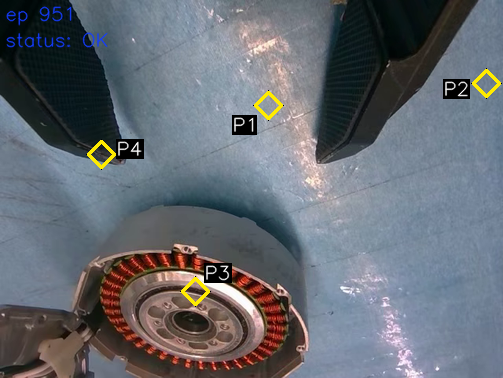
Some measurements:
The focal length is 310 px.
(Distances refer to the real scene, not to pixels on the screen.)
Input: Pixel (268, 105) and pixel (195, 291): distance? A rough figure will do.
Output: roughly 0.08 metres
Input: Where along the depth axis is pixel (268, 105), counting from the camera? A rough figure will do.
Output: roughly 0.11 metres
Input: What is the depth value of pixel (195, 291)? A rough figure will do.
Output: roughly 0.12 metres
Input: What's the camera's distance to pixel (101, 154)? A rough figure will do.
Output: roughly 0.09 metres
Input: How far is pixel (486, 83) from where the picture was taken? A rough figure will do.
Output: roughly 0.10 metres
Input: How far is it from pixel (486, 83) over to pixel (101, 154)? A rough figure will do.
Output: roughly 0.12 metres
